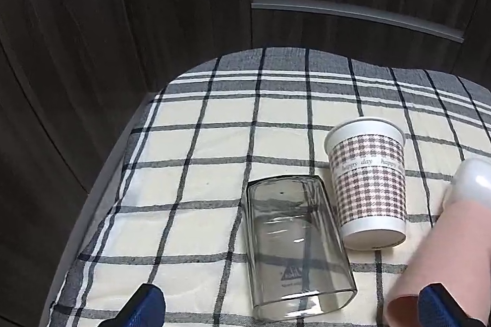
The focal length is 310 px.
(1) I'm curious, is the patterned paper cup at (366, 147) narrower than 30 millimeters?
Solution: No.
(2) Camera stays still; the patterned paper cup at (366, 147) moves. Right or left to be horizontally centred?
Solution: Left.
